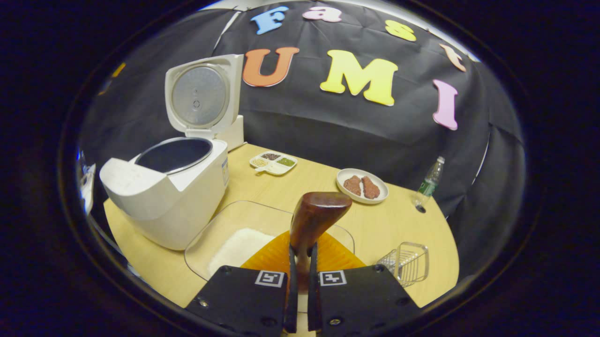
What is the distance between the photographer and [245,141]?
796 mm

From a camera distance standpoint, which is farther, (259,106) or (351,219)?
(259,106)

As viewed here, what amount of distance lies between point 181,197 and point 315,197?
0.669ft

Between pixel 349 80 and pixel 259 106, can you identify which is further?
pixel 259 106

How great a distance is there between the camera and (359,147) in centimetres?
65.5

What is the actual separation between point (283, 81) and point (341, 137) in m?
0.429

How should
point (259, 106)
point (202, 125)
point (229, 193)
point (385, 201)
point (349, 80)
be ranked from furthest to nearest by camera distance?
point (259, 106), point (349, 80), point (385, 201), point (229, 193), point (202, 125)

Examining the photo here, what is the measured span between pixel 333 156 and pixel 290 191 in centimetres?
35.6

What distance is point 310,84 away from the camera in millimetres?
600

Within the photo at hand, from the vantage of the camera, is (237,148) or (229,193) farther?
(237,148)

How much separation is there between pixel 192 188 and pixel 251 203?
0.600ft

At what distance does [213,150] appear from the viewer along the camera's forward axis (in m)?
0.279

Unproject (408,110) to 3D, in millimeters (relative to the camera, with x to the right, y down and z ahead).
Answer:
(508, -326, 512)

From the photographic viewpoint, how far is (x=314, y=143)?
706 millimetres

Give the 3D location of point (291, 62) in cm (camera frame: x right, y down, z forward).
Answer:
(-4.4, -61.8, 56.6)

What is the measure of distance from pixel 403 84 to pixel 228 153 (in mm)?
904

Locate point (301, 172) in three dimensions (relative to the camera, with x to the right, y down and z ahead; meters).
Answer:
(0.005, 0.003, 0.553)

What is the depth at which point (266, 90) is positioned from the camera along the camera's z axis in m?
0.653

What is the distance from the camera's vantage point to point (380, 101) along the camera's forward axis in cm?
54.7

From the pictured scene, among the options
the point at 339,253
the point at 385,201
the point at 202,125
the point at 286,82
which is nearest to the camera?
the point at 339,253

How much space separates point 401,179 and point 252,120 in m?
0.852

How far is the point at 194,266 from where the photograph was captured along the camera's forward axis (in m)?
0.163

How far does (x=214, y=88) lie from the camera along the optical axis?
0.247m
